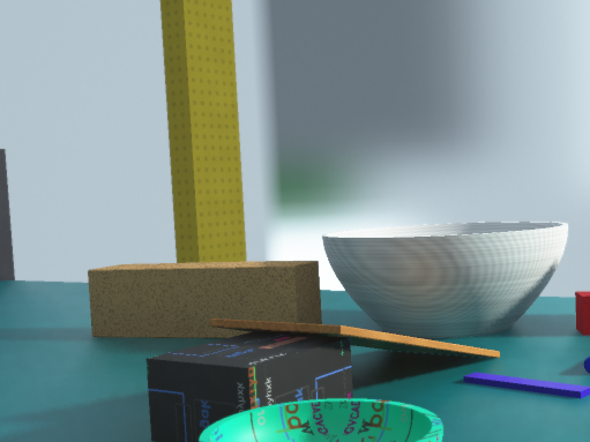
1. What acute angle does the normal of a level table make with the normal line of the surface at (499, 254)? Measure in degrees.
73
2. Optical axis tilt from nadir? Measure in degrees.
88
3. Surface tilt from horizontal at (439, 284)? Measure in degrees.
61
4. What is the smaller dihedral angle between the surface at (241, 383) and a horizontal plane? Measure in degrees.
90
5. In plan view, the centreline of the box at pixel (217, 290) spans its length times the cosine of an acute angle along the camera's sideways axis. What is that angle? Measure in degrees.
24
